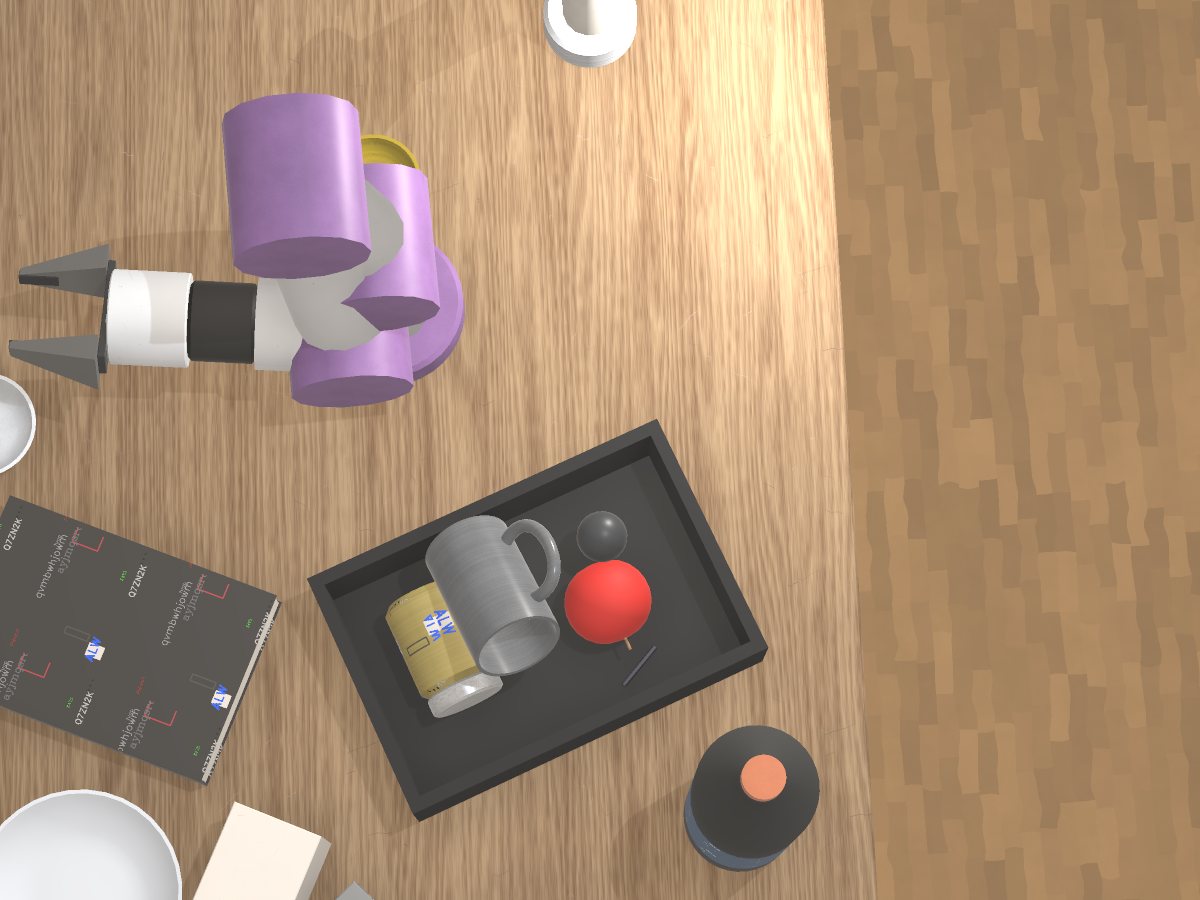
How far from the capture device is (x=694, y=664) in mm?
2072

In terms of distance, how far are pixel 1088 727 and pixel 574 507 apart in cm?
96.6

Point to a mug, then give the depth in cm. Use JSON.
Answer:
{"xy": [496, 592], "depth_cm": 194.9}

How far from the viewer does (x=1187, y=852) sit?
110.93 inches

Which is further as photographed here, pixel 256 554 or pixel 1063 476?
pixel 1063 476

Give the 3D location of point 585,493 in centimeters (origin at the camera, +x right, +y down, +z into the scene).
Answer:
(-1.2, 3.5, 210.2)

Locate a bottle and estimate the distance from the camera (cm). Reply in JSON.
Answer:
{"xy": [750, 798], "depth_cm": 176.0}

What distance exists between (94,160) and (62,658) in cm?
42.4

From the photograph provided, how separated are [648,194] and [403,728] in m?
0.485

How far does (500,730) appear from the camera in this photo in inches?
81.11

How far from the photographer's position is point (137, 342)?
78.64 inches

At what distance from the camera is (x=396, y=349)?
6.597ft

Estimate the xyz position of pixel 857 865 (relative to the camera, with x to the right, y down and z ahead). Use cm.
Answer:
(20.2, 32.6, 204.0)

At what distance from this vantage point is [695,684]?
201.4 centimetres

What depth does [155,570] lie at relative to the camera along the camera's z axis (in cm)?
205.6

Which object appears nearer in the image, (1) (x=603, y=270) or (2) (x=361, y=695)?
(2) (x=361, y=695)

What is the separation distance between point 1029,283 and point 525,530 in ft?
3.777

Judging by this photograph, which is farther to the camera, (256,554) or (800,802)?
(256,554)

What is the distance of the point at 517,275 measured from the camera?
7.040 ft
